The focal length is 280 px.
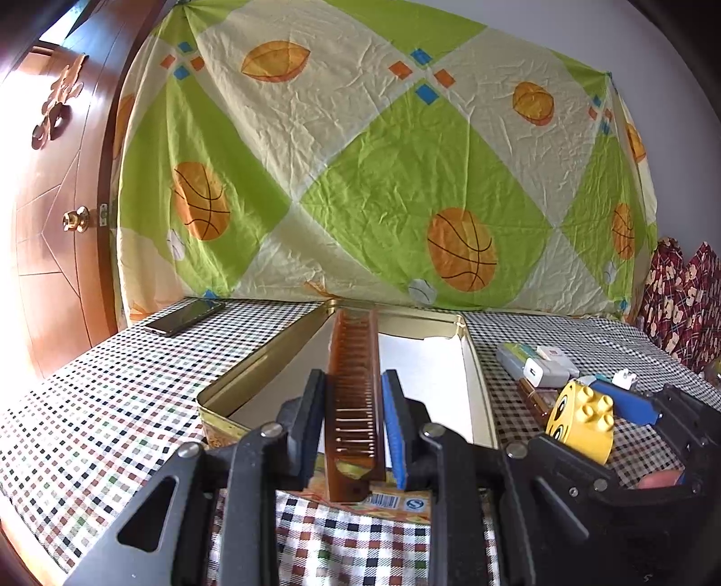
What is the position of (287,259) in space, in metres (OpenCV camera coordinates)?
(-0.124, -0.092, 0.510)

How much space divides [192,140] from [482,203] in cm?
58.6

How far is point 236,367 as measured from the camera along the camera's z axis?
0.672ft

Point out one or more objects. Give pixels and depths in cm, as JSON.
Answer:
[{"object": "tin", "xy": [478, 374], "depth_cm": 22.0}]

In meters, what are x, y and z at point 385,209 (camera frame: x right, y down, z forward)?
(0.058, -0.176, 0.468)

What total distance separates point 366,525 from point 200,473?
0.119 m

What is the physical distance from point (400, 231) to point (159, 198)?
50.8cm

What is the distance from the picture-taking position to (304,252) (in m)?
0.509

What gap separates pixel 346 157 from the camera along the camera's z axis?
43.6 cm

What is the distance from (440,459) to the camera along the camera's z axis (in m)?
0.066

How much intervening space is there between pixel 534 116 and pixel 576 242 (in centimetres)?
31.0

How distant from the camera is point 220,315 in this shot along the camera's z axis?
1.484 feet

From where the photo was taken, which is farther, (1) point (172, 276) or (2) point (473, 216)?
(1) point (172, 276)

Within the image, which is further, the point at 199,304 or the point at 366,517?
the point at 199,304

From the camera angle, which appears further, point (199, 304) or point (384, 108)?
point (199, 304)

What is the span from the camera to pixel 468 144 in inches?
16.82

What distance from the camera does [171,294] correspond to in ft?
1.728

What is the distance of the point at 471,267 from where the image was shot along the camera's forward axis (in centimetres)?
49.8
